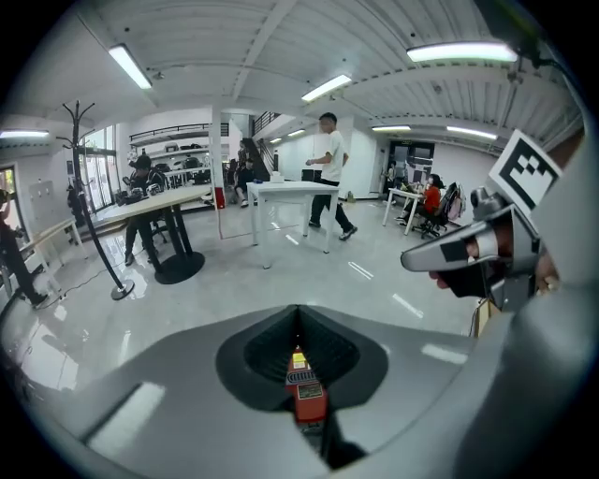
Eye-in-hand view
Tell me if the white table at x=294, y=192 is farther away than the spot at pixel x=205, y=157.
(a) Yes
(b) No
b
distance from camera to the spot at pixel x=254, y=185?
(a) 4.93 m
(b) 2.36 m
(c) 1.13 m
c
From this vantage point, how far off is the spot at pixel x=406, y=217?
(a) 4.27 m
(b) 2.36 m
b
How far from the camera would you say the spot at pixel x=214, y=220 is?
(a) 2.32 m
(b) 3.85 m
a
